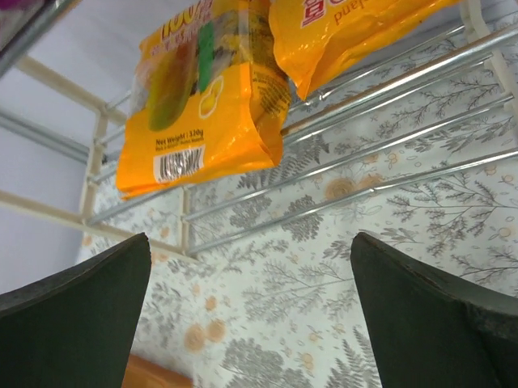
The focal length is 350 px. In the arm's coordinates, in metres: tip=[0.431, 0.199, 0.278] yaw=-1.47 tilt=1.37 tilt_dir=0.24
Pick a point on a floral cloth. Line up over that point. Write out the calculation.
Floral cloth: at (252, 322)
Where the gripper would land: (408, 313)
Offset right in the picture ~ -0.191 m
Offset up in the picture ~ 0.003 m
Picture right, in the arm's axes = (cos(yaw), sin(yaw)) = (cos(-1.47), sin(-1.47)) = (0.101, -0.995)
Picture up, in the arm's axes = (-sin(yaw), cos(yaw)) = (0.995, 0.101)
Move = offset right * picture right + offset up * picture up = -0.191 * (0.101, -0.995) + 0.003 * (0.995, 0.101) = (-0.016, 0.190) m
Goal = tip + move = (0.431, 0.199) + (-0.016, 0.190) = (0.415, 0.389) m
Distance to move = sqrt((-0.016)**2 + 0.190**2) = 0.191 m
Already lined up (within 0.02 m)? 0.191 >= 0.02, so no
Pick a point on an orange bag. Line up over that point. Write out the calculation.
Orange bag: at (328, 31)
Where the gripper would land: (408, 313)
Offset right in the picture ~ 0.037 m (as if seen from straight overhead; perspective puts the point's pixel left of the landing spot)
Offset up in the picture ~ 0.132 m
Picture right, in the arm's axes = (cos(yaw), sin(yaw)) = (cos(-1.47), sin(-1.47)) = (0.101, -0.995)
Picture up, in the arm's axes = (-sin(yaw), cos(yaw)) = (0.995, 0.101)
Move = offset right * picture right + offset up * picture up = 0.037 * (0.101, -0.995) + 0.132 * (0.995, 0.101) = (0.135, -0.023) m
Goal = tip + move = (0.431, 0.199) + (0.135, -0.023) = (0.566, 0.176) m
Distance to move = sqrt(0.135**2 + (-0.023)**2) = 0.137 m
Already lined up (within 0.02 m)? 0.137 >= 0.02, so no
